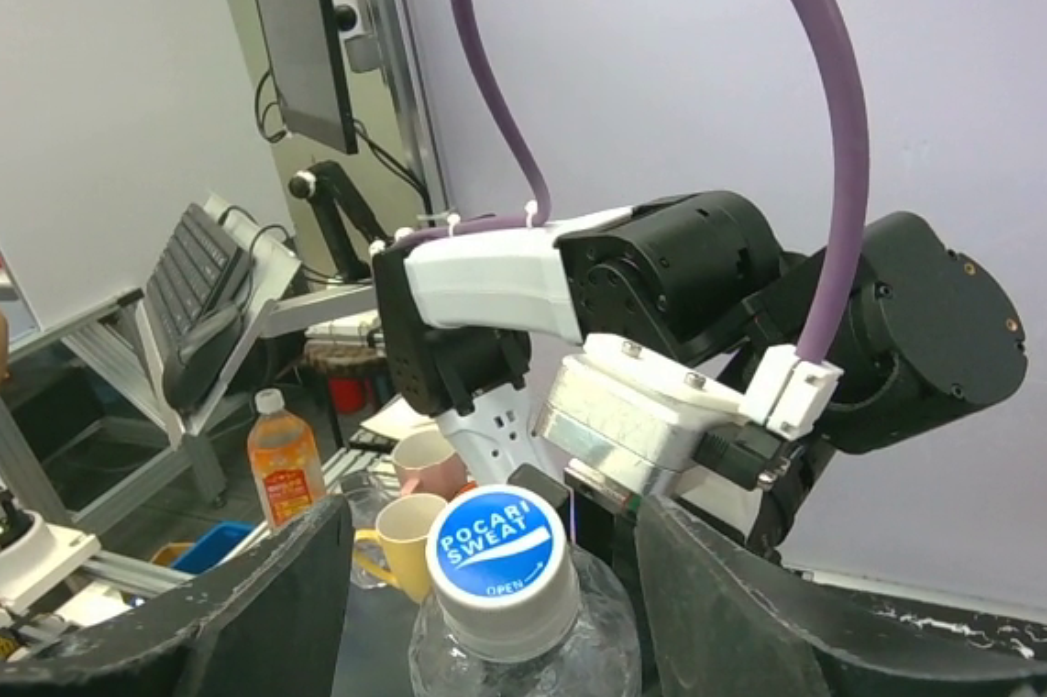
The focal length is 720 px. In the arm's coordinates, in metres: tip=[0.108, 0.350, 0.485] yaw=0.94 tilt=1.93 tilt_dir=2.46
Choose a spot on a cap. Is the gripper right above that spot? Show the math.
Cap: at (494, 547)
Spot straight below the gripper: (488, 507)
Error right in the picture: about 0.001 m
Error up in the picture: about -0.008 m
Picture right, in the arm's axes = (cos(yaw), sin(yaw)) = (cos(0.94), sin(0.94)) = (0.590, 0.808)
Picture up, in the arm's axes = (-sin(yaw), cos(yaw)) = (-0.808, 0.590)
Move = error right * picture right + error up * picture up = 0.001 * (0.590, 0.808) + (-0.008) * (-0.808, 0.590) = (0.007, -0.004) m
New position = tip + move = (0.108, 0.350) + (0.007, -0.004) = (0.115, 0.346) m
Distance to move = sqrt(0.007^2 + (-0.004)^2) = 0.008 m
Lined up (within 0.02 m)? 0.008 < 0.02, so yes
